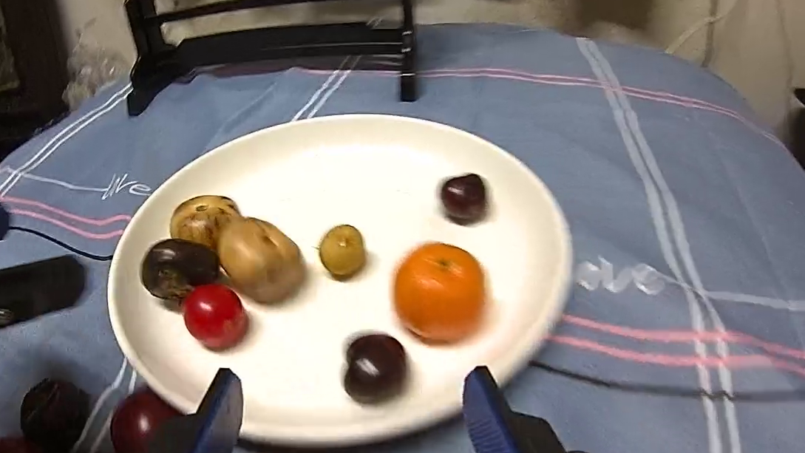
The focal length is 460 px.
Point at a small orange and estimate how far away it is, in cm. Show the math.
Pixel: (437, 281)
Edge pixels: (439, 243), (439, 342)
Apparent span = 342 − 243 = 99 px
Actual span ≈ 4.5 cm
Distance from the camera = focal length × actual span / apparent span = 460 × 4.5 / 99 = 20.9 cm
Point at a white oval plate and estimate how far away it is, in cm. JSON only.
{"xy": [375, 174], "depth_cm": 31.9}
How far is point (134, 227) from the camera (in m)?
0.261
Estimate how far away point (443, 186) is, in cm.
27.3
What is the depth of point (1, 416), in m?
0.199
